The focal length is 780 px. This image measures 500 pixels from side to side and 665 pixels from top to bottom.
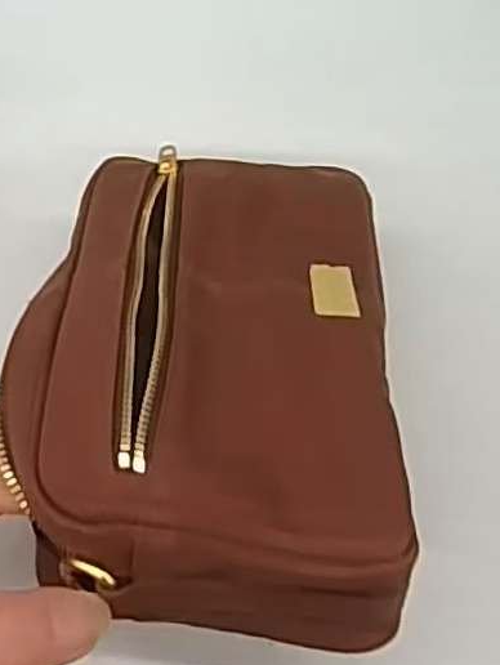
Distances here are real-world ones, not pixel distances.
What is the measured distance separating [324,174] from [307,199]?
1.03 inches

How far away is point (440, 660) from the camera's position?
32.3 centimetres

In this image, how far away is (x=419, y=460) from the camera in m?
0.36

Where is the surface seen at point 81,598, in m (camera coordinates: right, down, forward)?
(-0.047, 0.071, 0.220)

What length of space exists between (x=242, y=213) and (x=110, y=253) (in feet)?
0.19

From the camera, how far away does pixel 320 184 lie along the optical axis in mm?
327

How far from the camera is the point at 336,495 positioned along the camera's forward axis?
22.6 centimetres

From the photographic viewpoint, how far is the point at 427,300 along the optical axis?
383mm

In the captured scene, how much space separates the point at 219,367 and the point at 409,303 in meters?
0.16

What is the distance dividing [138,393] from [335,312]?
7.8 cm

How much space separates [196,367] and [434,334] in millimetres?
168

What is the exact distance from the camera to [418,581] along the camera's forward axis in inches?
13.30

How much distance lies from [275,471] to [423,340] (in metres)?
0.17

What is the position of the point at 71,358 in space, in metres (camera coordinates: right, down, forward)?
(-0.056, 0.008, 0.243)

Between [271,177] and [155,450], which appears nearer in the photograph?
[155,450]

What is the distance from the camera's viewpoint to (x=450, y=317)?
379 mm

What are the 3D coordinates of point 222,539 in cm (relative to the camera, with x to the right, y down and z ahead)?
(-0.8, 5.4, 22.1)

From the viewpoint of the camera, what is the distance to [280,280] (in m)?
0.28

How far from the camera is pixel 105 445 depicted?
0.22 m
